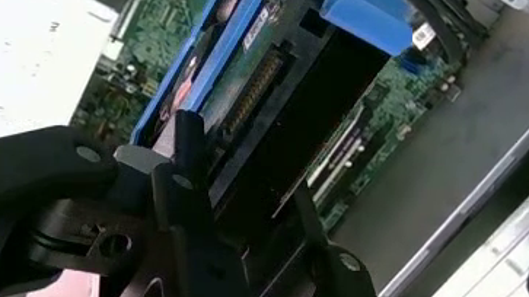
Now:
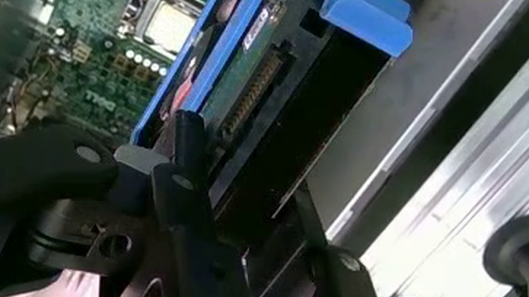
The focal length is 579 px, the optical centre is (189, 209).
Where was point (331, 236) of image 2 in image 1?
[406, 273]
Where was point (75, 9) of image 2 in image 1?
[144, 46]
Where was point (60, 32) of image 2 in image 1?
[130, 68]
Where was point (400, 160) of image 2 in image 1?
[478, 204]
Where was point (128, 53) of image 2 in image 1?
hidden
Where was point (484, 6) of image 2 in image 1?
out of view
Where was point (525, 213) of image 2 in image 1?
out of view
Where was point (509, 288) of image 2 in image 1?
out of view
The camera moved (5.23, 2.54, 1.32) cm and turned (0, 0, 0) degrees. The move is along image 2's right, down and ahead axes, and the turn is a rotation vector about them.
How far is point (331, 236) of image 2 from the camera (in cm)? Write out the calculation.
Match in image 1: (406, 273)
Lens distortion: small
Corrected for the turn = (406, 273) rotated by (0, 0, 0) degrees = (406, 273)
Shift in x = 406 - 331 = 75 px
Pixels from centre = 406 - 189 = 217 px
Depth = (focal length × move right - pixels from centre × move ahead) / shift = (579 × 5.23 - 217 × 1.32) / 75 = (3028.17 - 286.44) / 75 = 2741.73 / 75 = 36.6 cm
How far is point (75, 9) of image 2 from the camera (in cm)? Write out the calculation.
Match in image 1: (144, 46)
Lens distortion: small
Corrected for the turn = (144, 46) rotated by (0, 0, 0) degrees = (144, 46)
Shift in x = 144 - 75 = 69 px
Pixels from centre = 144 - 189 = -45 px
Depth = (focal length × move right - pixels from centre × move ahead) / shift = (579 × 5.23 - (-45) × 1.32) / 69 = (3028.17 - (-59.4)) / 69 = 3087.57 / 69 = 44.7 cm
